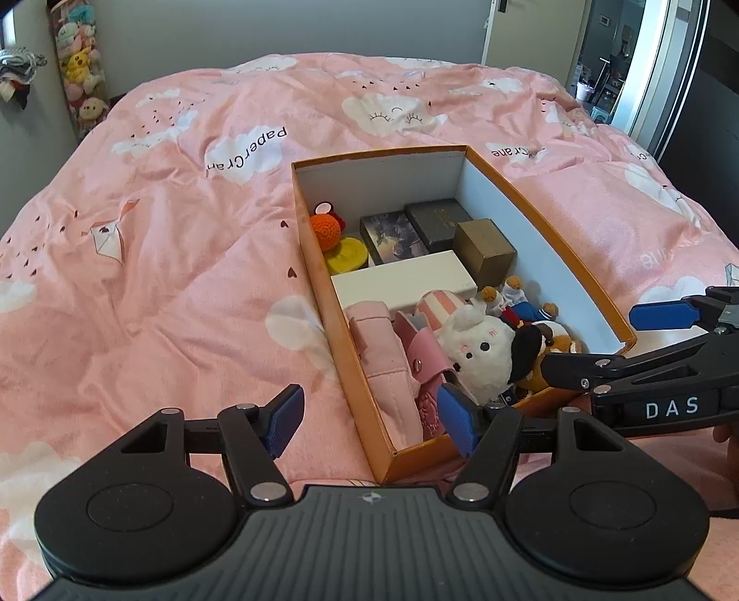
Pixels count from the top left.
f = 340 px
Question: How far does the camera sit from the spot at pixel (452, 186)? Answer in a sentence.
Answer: It's roughly 15.2in from the lens.

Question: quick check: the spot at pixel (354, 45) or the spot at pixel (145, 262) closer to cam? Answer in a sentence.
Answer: Pretty sure it's the spot at pixel (145, 262).

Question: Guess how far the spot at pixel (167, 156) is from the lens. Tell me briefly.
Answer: 18.6in, roughly.

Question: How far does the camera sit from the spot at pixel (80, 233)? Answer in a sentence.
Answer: I'd say 14.0in.

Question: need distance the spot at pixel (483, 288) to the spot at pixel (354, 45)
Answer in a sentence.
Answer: It comes to 61.9in.

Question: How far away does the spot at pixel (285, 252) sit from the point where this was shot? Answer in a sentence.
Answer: It's 14.0in away.

